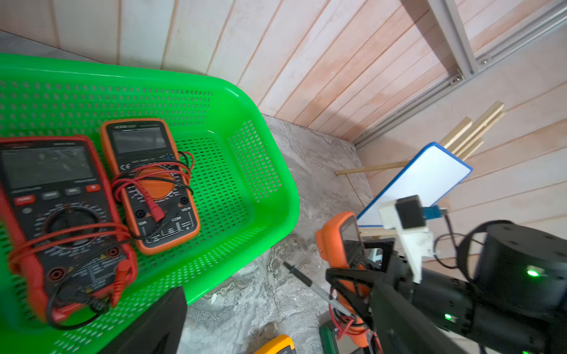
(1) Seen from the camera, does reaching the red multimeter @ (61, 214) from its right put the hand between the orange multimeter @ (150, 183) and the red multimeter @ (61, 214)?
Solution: yes
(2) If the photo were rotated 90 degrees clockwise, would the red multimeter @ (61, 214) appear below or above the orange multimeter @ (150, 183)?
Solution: above
